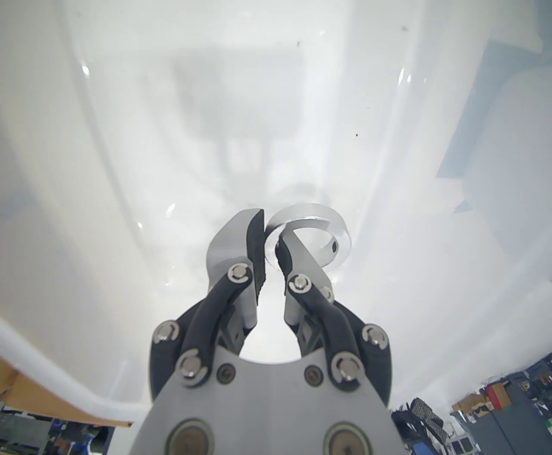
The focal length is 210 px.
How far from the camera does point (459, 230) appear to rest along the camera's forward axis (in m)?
0.171

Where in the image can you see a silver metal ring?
(318,219)

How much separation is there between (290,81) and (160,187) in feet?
0.331

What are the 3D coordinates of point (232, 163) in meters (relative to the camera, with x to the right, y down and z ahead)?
(-0.022, -0.041, 0.127)

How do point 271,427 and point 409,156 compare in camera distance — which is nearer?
point 271,427

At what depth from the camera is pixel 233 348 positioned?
0.082 m

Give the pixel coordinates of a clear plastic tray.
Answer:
[103,180]

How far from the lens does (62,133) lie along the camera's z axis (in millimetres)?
112

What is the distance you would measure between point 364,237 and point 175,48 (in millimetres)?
169

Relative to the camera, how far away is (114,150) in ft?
0.392

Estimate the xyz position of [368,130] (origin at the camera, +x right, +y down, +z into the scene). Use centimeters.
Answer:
(5.9, -5.9, 12.0)

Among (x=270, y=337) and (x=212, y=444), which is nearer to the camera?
(x=212, y=444)

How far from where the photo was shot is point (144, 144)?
119mm

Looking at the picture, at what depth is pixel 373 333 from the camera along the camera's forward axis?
72 mm

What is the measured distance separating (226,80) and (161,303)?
200 mm

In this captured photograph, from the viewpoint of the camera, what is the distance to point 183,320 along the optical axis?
0.251 feet

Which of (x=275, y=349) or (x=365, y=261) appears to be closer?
(x=365, y=261)

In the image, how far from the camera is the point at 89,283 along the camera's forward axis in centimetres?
18.4

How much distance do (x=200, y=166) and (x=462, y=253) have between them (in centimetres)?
24.7
